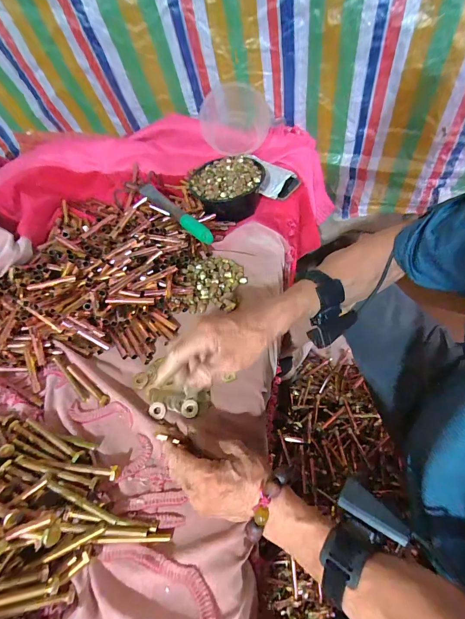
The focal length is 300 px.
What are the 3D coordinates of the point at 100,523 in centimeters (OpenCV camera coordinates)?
(-15.0, 24.6, 35.1)

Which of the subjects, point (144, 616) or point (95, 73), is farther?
point (95, 73)

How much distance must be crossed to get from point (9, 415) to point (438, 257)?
604mm

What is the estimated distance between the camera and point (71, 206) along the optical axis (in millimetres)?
789

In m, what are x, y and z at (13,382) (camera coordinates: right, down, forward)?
(-0.352, 0.119, 0.512)

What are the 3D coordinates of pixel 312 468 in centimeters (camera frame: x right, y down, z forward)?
(16.8, 33.3, 61.4)

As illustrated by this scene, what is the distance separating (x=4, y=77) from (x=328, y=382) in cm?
117.5

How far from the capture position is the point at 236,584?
0.32 metres

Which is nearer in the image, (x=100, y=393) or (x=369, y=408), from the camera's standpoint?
(x=100, y=393)

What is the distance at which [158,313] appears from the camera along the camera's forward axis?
1.792ft

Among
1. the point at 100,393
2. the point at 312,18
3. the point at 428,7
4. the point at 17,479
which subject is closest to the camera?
the point at 17,479

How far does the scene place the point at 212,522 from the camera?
344mm

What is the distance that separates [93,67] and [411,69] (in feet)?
2.45

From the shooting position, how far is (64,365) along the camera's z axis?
50.8 centimetres

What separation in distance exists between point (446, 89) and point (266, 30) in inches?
16.87

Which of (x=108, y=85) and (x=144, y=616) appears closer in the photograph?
(x=144, y=616)

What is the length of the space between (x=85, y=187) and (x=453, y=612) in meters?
1.04

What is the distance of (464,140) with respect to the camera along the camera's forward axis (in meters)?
0.73

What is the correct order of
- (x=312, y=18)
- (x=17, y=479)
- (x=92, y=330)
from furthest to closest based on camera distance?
(x=312, y=18) → (x=92, y=330) → (x=17, y=479)

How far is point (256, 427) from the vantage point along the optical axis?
41.7cm

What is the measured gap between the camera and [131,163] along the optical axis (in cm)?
87.3

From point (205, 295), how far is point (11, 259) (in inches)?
14.62

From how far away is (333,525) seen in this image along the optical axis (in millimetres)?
283
